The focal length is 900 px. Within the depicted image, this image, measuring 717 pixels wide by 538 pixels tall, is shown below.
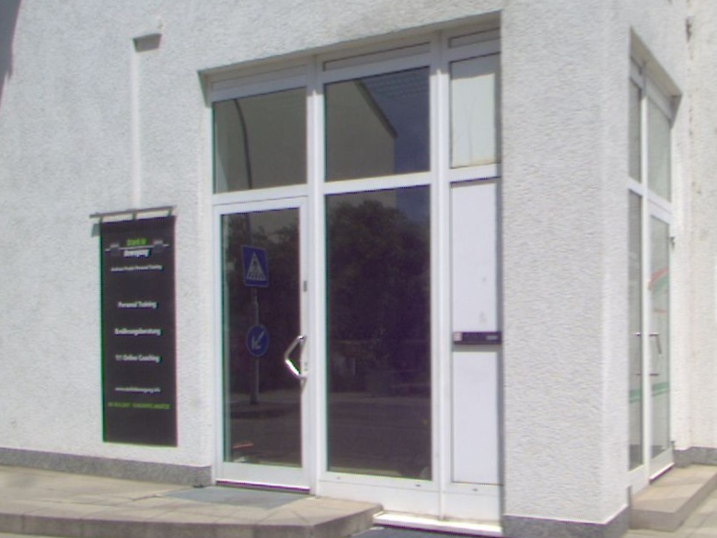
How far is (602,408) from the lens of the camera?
5.43 m

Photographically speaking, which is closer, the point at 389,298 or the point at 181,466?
the point at 181,466

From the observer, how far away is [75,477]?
8007 millimetres

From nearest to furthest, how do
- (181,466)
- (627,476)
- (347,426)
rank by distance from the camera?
1. (627,476)
2. (181,466)
3. (347,426)

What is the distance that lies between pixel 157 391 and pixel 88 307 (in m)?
1.10

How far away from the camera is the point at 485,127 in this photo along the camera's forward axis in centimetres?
612

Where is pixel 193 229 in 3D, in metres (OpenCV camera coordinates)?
(-1.30, -0.29, 7.53)

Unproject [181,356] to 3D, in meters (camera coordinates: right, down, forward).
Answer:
(-1.41, 0.70, 7.55)

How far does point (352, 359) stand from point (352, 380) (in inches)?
9.1

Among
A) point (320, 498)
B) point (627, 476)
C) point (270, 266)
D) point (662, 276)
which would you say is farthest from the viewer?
point (270, 266)

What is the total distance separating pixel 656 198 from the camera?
7.85 m

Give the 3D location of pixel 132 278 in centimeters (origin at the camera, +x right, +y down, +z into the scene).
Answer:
(-185, 9, 786)

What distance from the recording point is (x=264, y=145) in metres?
10.3

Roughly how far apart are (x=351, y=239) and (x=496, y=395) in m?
9.00

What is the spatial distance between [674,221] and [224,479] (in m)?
4.36

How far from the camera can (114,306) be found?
26.2 ft

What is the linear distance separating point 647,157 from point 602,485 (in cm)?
262

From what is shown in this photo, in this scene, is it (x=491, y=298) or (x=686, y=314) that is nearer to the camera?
(x=491, y=298)

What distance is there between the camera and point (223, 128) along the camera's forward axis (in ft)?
25.1

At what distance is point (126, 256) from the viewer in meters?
7.88

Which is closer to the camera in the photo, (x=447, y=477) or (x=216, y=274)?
(x=447, y=477)

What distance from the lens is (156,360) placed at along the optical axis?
25.0ft

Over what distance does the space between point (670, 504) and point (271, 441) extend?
16.7 ft
